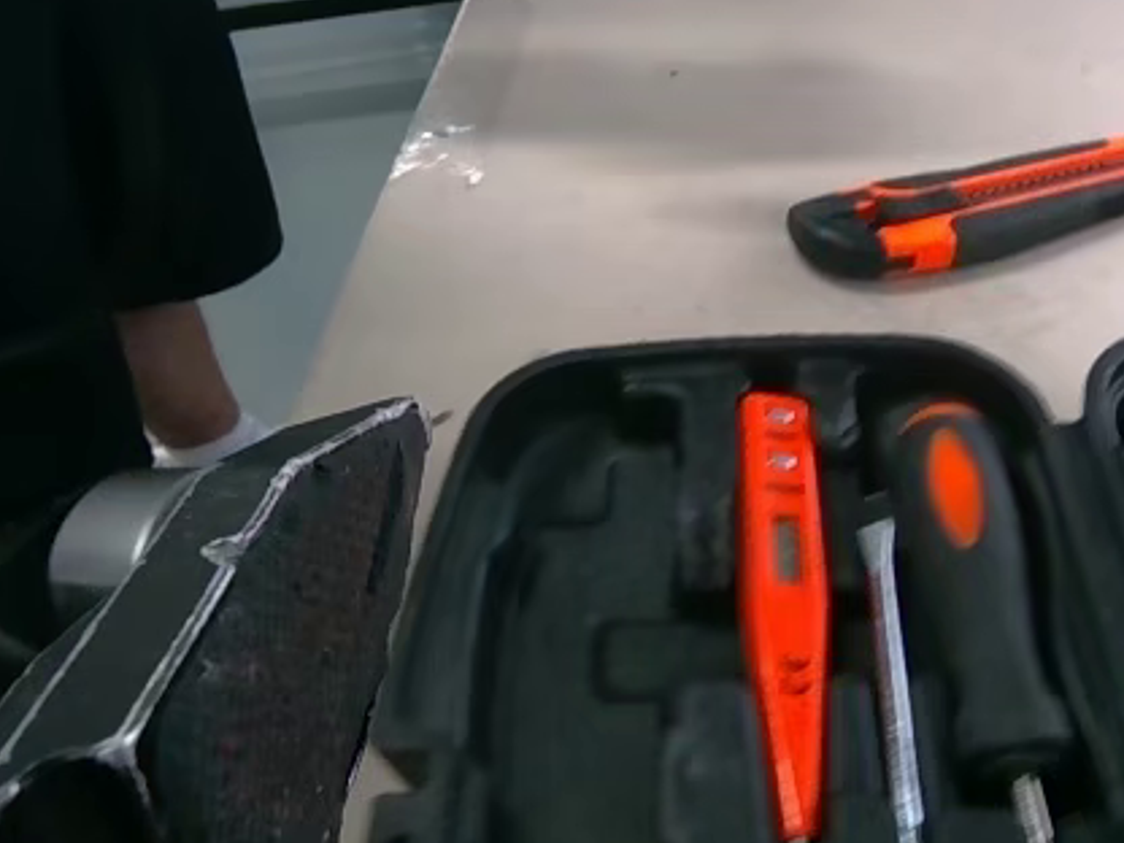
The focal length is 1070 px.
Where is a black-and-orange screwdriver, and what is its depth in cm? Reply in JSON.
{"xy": [784, 587], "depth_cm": 22.3}
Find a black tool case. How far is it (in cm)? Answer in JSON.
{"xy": [563, 722], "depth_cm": 21.3}
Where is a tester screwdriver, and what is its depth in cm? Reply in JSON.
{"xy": [960, 522], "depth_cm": 22.8}
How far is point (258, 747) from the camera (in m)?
0.067
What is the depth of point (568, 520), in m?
0.249
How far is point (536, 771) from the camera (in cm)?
20.4
